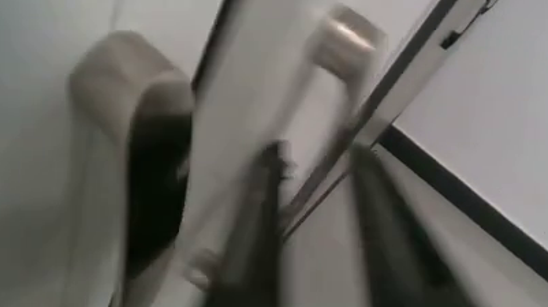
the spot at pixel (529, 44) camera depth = 72.1 centimeters
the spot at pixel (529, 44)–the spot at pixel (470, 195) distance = 30.5 centimeters
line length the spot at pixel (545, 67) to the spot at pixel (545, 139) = 13.3 centimeters
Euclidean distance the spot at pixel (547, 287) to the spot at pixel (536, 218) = 14.7 centimeters
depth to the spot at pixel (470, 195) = 87.7 centimeters
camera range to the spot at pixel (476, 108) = 80.5 centimeters
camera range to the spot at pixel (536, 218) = 83.6 centimeters
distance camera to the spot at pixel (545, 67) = 72.8 centimeters
